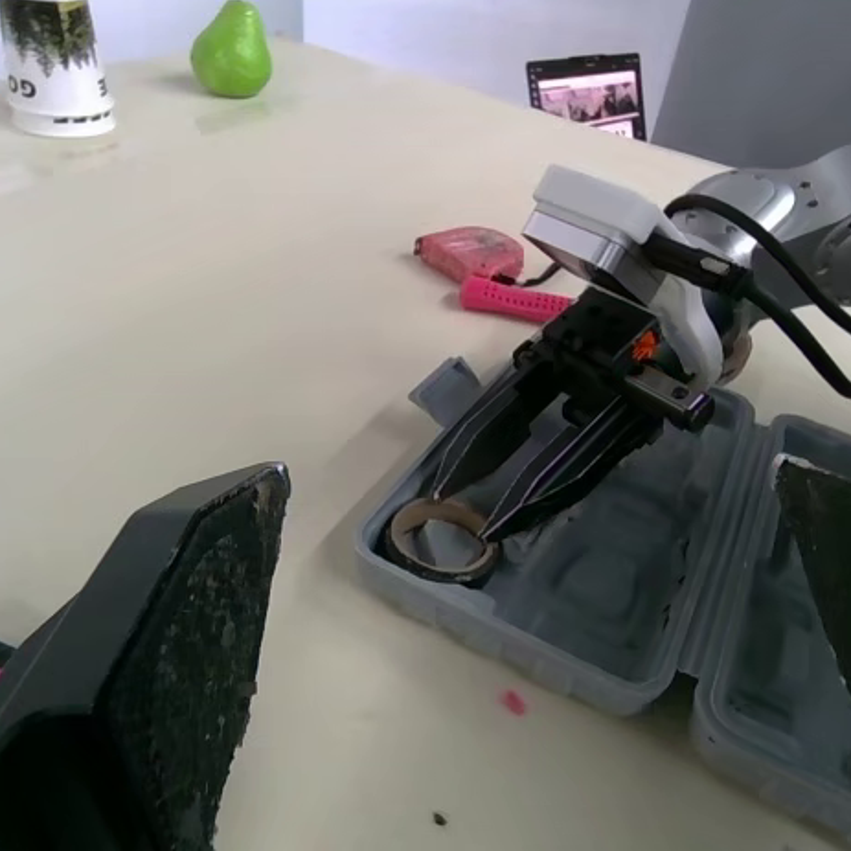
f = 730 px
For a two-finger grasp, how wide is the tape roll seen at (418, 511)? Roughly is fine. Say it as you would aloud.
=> four centimetres
